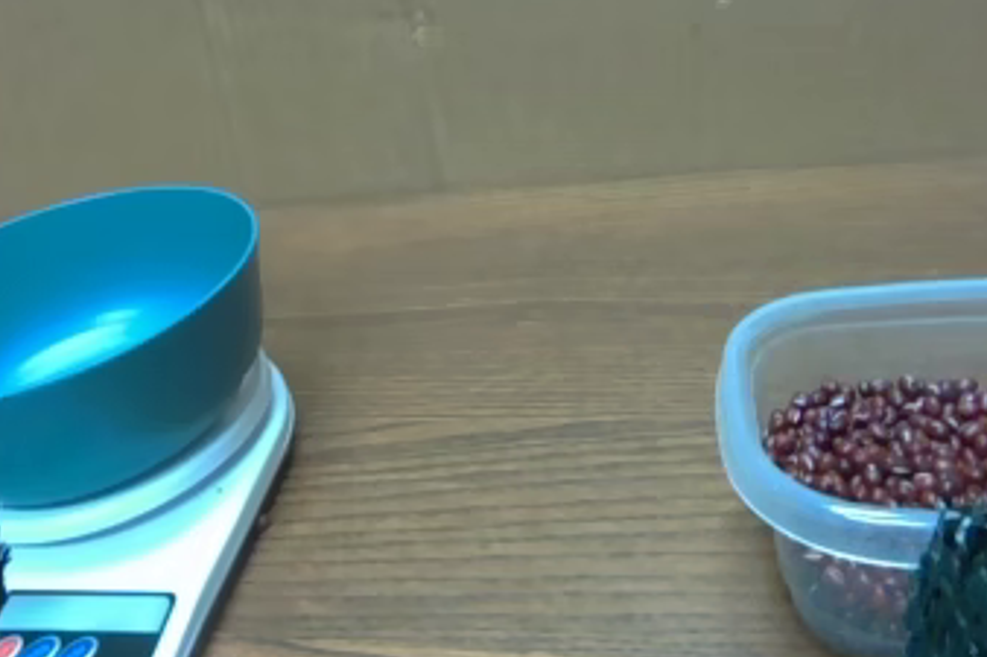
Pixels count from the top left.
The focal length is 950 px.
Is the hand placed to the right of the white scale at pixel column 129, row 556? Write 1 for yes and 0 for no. 1
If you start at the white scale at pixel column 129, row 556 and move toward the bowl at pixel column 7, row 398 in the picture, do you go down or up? Up.
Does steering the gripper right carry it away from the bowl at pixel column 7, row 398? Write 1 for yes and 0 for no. 1
